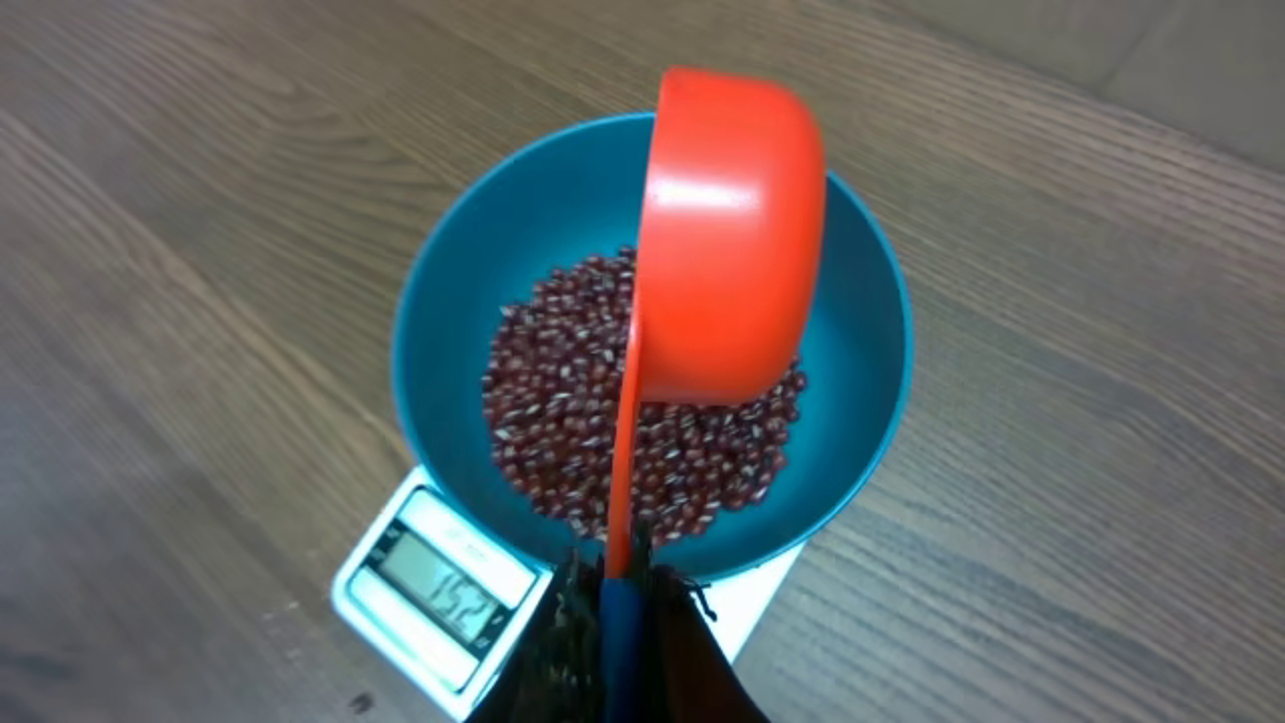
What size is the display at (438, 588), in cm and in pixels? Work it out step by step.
Real size ≈ 5.1 cm
Edges: (391, 549), (484, 625)
Apparent size = √((484 − 391)² + (625 − 549)²) = 120 px
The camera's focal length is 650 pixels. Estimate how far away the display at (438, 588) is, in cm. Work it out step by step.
Depth = focal length × real size ÷ apparent size = 650 × 5.1 ÷ 120 = 27.6 cm
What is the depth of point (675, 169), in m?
0.099
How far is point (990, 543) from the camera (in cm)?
27.1
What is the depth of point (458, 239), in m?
0.238
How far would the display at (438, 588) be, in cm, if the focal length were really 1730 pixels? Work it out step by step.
Depth = focal length × real size ÷ apparent size = 1730 × 5.1 ÷ 120 = 73.5 cm
